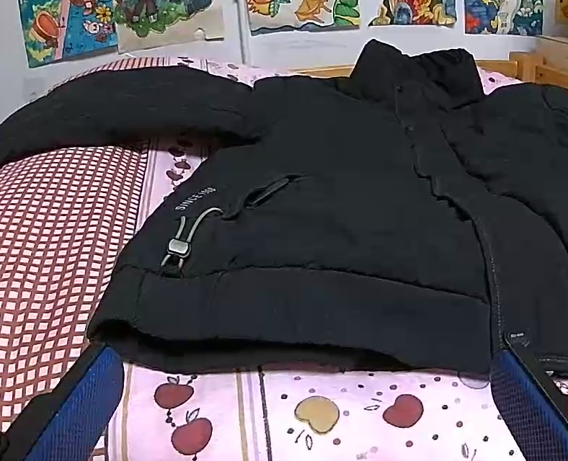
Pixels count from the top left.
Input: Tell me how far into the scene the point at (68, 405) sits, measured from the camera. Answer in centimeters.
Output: 8.3 centimeters
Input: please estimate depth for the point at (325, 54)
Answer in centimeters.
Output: 97.8 centimeters
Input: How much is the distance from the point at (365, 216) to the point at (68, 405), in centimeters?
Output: 21.4 centimeters
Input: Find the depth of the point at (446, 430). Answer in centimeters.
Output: 17.7 centimeters
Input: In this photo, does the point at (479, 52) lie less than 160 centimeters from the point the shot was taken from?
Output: Yep
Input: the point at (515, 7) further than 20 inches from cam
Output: Yep
